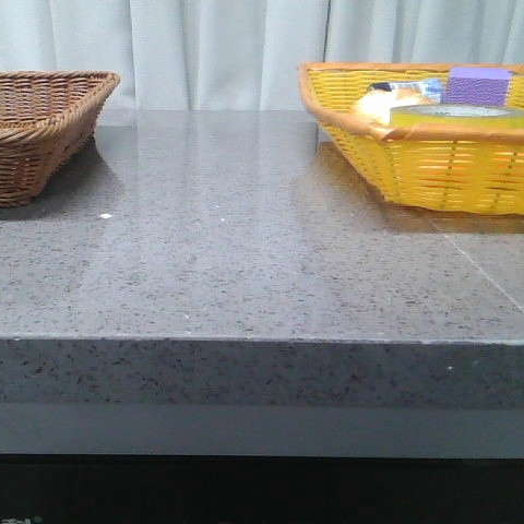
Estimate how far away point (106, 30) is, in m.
0.80
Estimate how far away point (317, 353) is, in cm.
25.2
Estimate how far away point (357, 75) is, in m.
0.68
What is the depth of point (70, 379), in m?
0.26
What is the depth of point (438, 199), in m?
0.37
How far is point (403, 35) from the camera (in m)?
0.82
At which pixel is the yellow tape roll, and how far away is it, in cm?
(430, 112), 51.0 cm
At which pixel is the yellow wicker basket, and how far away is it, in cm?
(466, 166), 34.4 cm
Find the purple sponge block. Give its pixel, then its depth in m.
(462, 85), 0.592 m
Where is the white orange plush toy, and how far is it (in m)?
(374, 105), 0.583 m
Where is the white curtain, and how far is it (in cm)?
(164, 55), 79.9 cm
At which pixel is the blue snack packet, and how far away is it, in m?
(430, 90), 0.633 m
